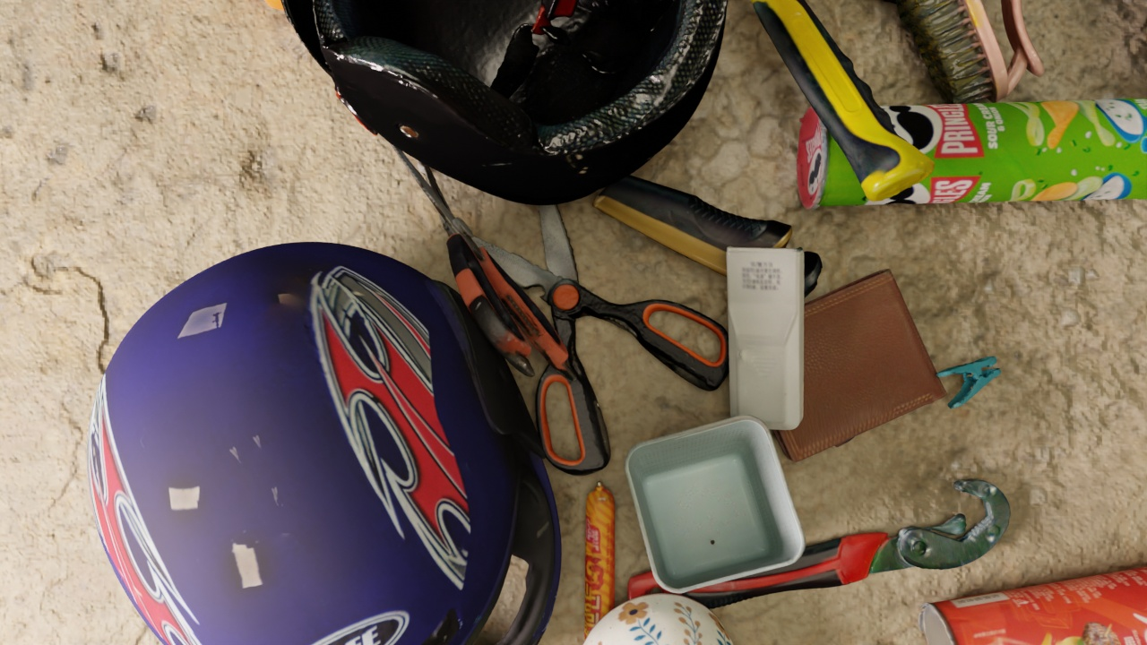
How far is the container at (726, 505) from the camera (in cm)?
53.2
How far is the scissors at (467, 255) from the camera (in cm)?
54.1
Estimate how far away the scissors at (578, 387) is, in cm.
59.6
